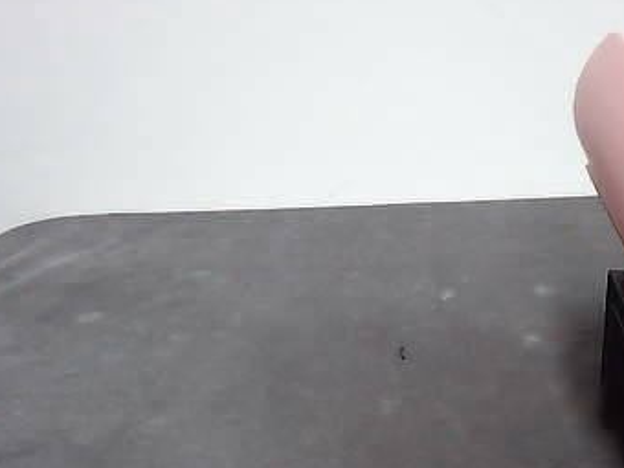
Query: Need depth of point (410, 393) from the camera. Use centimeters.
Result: The depth is 43.5cm.
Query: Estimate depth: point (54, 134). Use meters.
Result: Looks like 0.764m.
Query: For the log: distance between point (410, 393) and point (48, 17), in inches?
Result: 18.7in or so.
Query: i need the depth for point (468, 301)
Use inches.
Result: It's about 21.1in away.
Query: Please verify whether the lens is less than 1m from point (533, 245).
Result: yep
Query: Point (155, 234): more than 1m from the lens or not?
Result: nope
